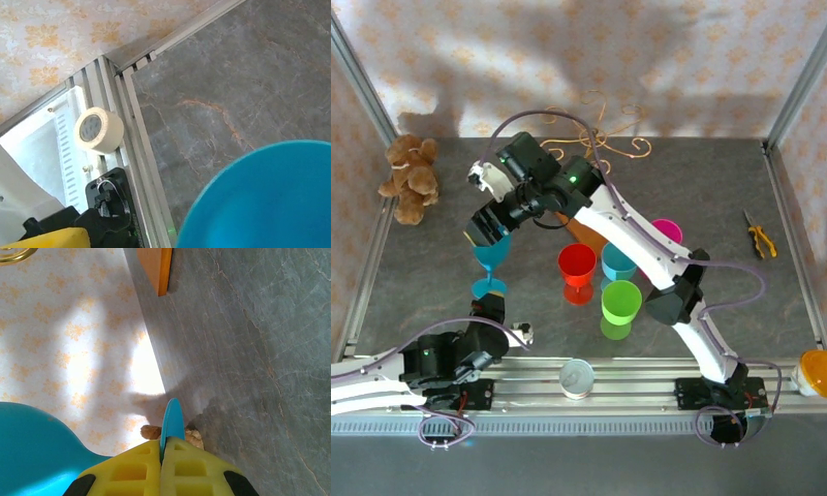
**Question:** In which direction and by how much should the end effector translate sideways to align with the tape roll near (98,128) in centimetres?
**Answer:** Left: 17.3 cm

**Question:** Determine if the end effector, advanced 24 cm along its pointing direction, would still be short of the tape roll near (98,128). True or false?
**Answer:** True

